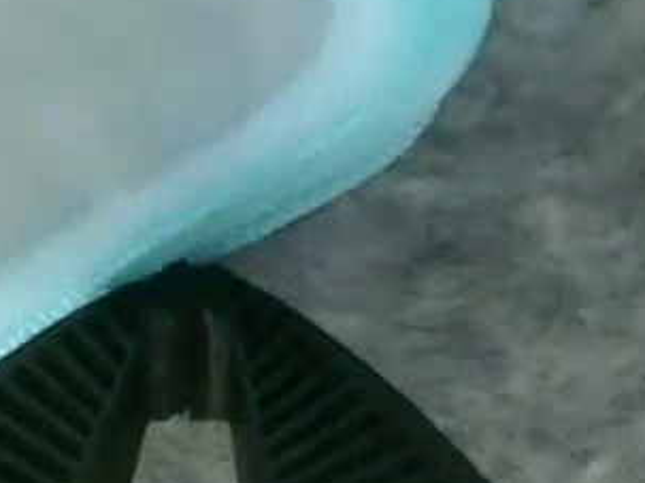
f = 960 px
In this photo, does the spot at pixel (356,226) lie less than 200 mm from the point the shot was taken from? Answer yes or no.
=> Yes.
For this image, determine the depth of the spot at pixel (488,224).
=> That's 113 mm.
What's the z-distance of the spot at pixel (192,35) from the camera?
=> About 100 mm from the camera.
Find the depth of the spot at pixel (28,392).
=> It's 103 mm away.
